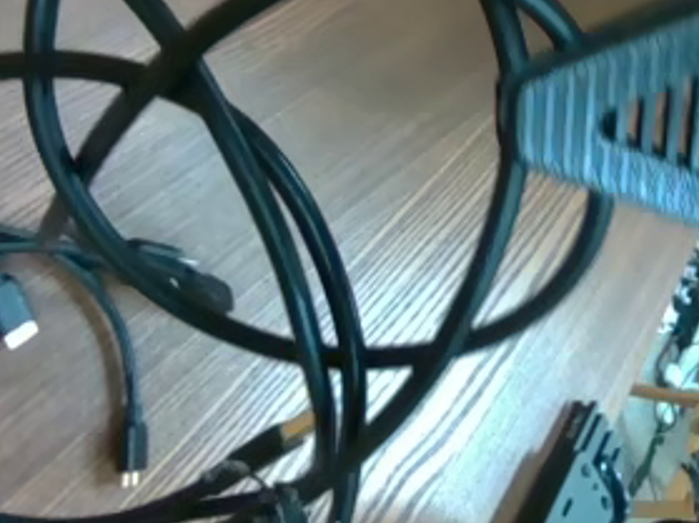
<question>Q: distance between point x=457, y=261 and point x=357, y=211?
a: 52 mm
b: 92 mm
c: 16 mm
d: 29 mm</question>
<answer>b</answer>
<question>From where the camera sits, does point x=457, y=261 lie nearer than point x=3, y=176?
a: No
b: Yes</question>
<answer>a</answer>
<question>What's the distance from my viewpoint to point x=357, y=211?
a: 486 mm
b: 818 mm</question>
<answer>a</answer>
